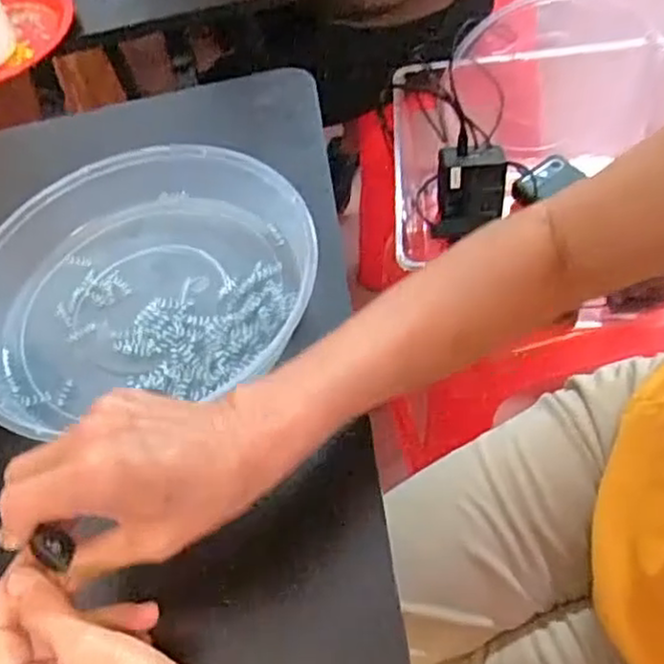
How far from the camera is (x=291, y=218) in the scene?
1.606 feet

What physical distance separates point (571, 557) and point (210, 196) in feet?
1.21

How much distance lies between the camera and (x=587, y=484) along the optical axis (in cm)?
51.8

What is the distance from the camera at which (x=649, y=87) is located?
871 millimetres

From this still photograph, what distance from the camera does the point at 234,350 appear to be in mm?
446

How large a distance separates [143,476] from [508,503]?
0.30m

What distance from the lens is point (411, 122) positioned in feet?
2.95

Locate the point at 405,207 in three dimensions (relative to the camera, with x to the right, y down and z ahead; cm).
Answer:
(9.2, -15.7, 90.9)

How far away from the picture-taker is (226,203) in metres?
0.52

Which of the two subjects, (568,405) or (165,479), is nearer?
(165,479)

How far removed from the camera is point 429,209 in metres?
0.90

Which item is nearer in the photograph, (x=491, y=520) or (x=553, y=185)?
(x=491, y=520)

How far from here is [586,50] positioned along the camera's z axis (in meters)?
0.83

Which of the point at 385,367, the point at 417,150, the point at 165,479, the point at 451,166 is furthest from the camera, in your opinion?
the point at 417,150

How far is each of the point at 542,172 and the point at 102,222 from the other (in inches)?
22.42

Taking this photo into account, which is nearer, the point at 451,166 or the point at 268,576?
the point at 268,576

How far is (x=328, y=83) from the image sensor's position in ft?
3.27

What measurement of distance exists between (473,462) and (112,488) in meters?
0.32

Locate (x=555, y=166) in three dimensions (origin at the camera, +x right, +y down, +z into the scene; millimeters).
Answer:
(270, -201, 884)

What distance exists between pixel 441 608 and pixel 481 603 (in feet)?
0.10

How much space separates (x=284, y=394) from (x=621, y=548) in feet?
0.81

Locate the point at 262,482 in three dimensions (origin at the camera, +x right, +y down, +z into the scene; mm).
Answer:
(-32, 70, 326)

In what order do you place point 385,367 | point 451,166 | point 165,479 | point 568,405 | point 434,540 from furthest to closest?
point 451,166 → point 568,405 → point 434,540 → point 385,367 → point 165,479
